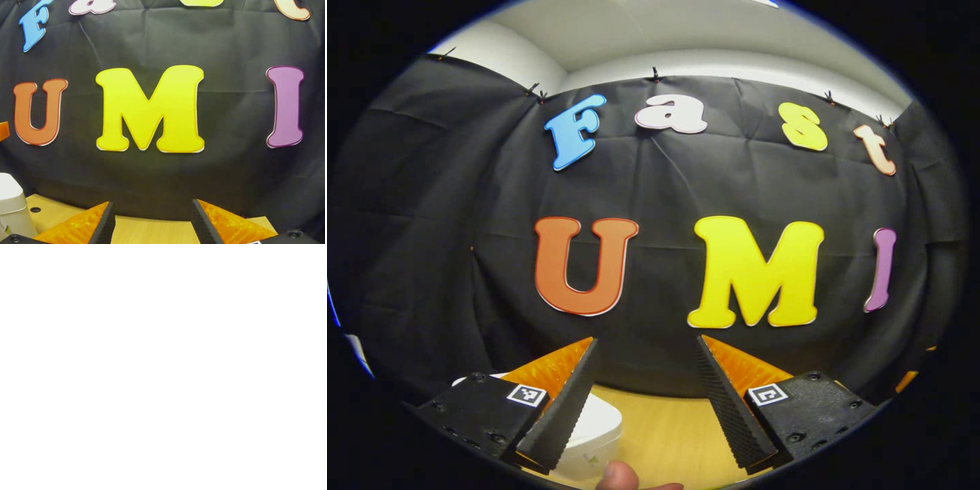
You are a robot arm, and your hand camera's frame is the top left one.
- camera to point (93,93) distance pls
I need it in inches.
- In camera coordinates, point (93,93) has a depth of 23.2 in.
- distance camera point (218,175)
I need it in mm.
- In this image, the depth of point (218,175) is roughly 548 mm.
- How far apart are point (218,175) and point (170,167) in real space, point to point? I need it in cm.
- Measured point to point, point (218,175) and point (170,167) are 15.7 cm apart.
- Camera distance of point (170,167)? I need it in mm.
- Point (170,167) lies at roughly 563 mm from the camera.
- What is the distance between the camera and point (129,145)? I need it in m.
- In this image, the depth of point (129,145) is roughly 0.573 m.
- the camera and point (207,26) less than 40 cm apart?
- No.
